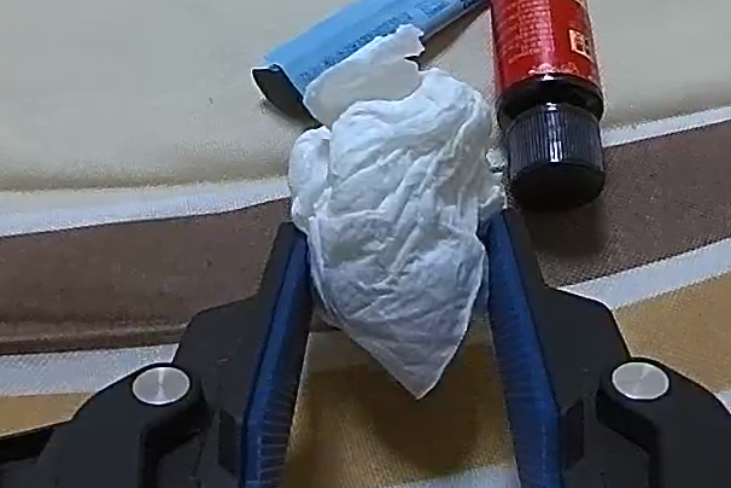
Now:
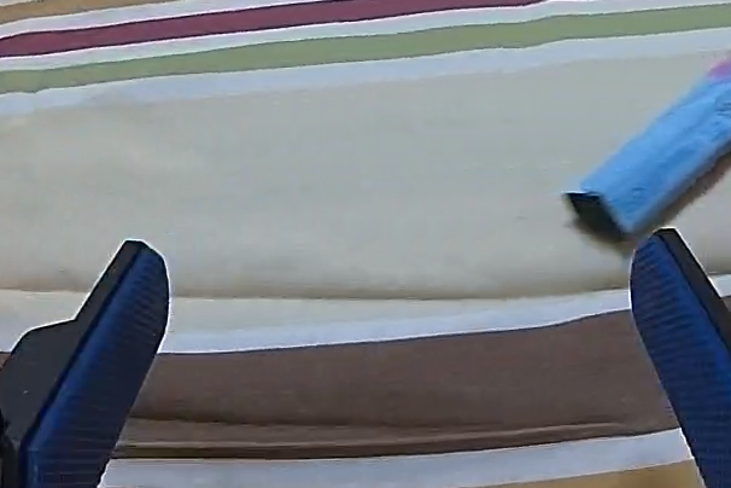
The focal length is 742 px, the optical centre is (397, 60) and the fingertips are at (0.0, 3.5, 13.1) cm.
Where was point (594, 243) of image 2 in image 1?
[283, 122]
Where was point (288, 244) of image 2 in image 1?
out of view
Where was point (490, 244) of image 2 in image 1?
[177, 128]
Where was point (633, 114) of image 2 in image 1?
out of view
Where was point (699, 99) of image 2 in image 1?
out of view
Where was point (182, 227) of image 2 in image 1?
out of view
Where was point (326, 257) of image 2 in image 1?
[16, 150]
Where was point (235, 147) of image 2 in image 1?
out of view
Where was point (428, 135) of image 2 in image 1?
[128, 21]
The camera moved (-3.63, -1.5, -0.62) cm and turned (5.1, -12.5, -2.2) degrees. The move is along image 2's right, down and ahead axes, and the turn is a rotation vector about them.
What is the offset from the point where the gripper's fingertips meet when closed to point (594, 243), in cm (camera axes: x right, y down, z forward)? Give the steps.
Same point in image 1: (283, 122)
Lens distortion: small
Corrected for the turn = (283, 122) rotated by (-5.1, 12.5, 2.2) degrees = (442, 187)
Shift in x = 442 − 594 = -152 px
Pixels from centre = 442 − 397 = 45 px
Depth = (focal length × move right − pixels from centre × move ahead) / shift = (742 × (-3.63) − 45 × (-0.62)) / (-152) = (-2693.46 − (-27.9)) / (-152) = -2665.56 / (-152) = 17.5 cm
Right of the camera ≈ 4.9 cm
Down from the camera ≈ 4.5 cm
From the fingertips = (right, down, depth) − fingertips = (4.9, 4.5, 17.5) − (0.0, 3.5, 13.1) = (4.9, 1.0, 4.4) cm
Between the fingers? no
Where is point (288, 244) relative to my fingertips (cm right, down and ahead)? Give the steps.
Same point in image 1: out of view, so can't triangulate
Depth by eye ≈ 17.3 cm
Right of the camera = (x − centre x) × depth / focal length = (288 − 397) × 17.3 / 742 = -2.5 cm
Down from the camera = (y − centre y) × depth / focal length = (244 − 60) × 17.3 / 742 = 4.3 cm
From the fingertips = (right, down, depth) − fingertips = (-2.5, 4.3, 17.3) − (0.0, 3.5, 13.1) = (-2.5, 0.8, 4.2) cm
Between the fingers? no
